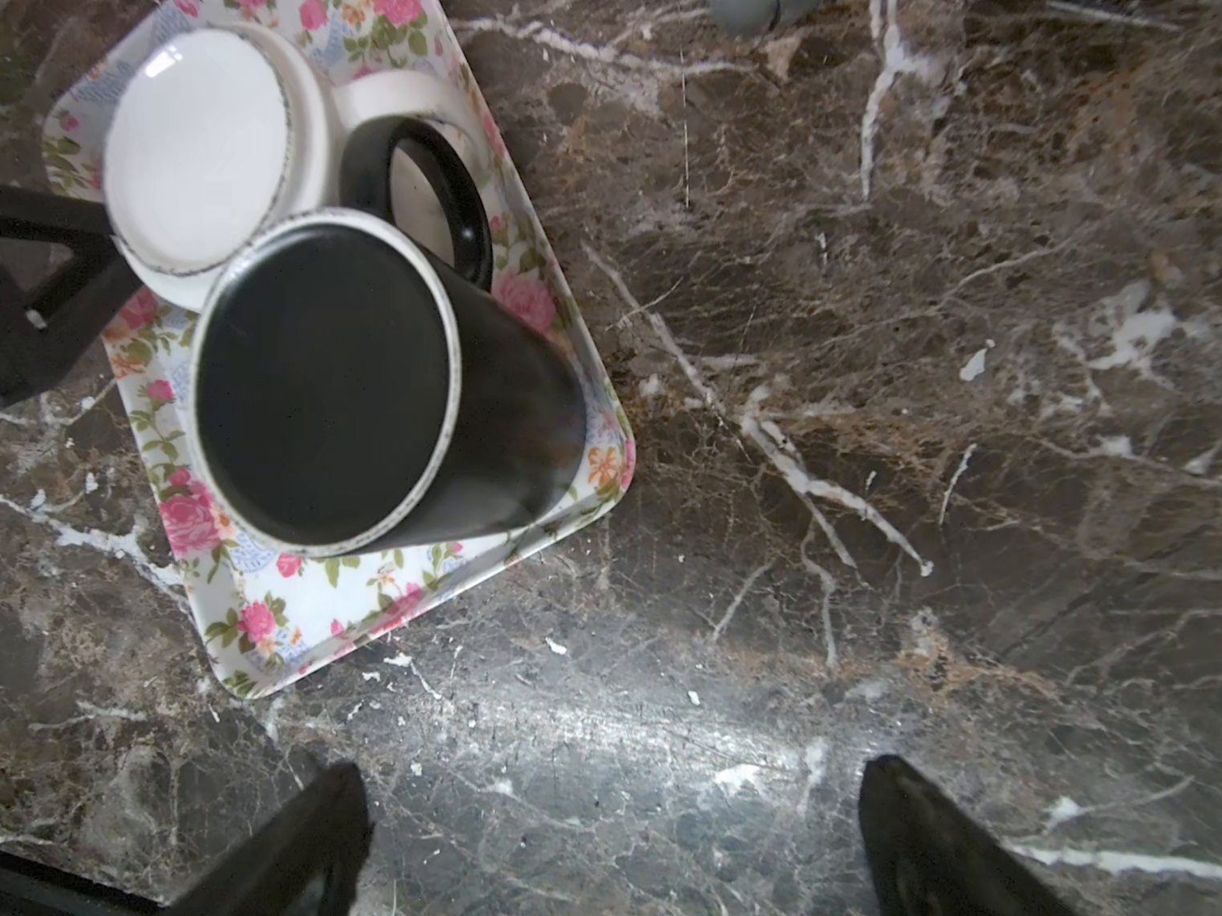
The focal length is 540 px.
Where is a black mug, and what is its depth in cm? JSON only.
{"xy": [389, 414], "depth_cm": 12.7}
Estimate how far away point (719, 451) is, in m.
0.205
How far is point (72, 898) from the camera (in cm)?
27.7
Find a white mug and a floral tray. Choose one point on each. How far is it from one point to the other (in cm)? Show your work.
White mug: at (233, 122), depth ≈ 15.6 cm
Floral tray: at (287, 613), depth ≈ 24.8 cm
Offset in the image plane ≈ 15.9 cm
Depth offset = 24.8 - 15.6 = 9.2 cm
Straight-line distance = √(offset in the image plane² + depth offset²) = √(15.9² + 9.2²) = 18.4 cm
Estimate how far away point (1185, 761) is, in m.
0.169
